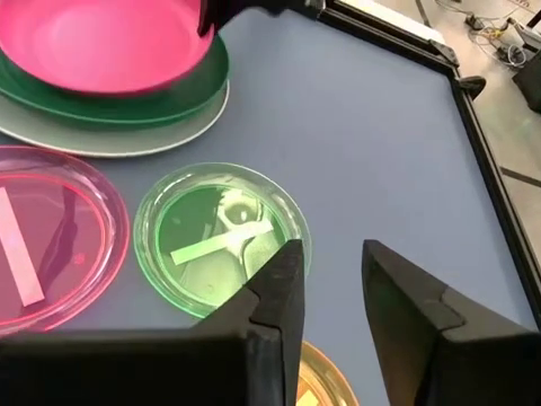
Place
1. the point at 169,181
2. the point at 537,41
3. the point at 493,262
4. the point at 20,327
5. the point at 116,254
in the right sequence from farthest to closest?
the point at 537,41
the point at 493,262
the point at 169,181
the point at 116,254
the point at 20,327

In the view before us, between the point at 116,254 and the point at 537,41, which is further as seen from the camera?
the point at 537,41

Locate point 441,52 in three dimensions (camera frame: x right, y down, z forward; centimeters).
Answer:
(35.0, -30.8, 73.1)

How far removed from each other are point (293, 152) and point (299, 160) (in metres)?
0.012

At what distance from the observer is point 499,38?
11.965 ft

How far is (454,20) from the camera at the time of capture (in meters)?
3.699

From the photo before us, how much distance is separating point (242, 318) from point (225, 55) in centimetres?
41.3

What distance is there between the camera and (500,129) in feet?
8.721

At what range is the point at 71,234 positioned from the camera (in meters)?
0.292

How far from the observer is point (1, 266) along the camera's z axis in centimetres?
26.3

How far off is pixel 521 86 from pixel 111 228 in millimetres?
3980

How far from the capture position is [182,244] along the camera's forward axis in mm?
316

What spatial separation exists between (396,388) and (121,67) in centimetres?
39.7

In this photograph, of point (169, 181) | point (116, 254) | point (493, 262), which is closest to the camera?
point (116, 254)

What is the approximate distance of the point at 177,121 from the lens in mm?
359

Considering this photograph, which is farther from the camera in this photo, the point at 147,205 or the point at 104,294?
the point at 147,205

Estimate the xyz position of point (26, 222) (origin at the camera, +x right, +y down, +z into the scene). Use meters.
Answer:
(-0.183, 0.015, 0.286)

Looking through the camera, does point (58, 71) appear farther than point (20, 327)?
Yes

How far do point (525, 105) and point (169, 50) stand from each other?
364.1 centimetres

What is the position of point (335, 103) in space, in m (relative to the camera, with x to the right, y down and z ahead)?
(0.093, -0.142, 0.521)

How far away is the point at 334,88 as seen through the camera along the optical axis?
54.4 centimetres

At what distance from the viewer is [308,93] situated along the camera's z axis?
0.514 meters

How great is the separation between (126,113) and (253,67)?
0.712 ft
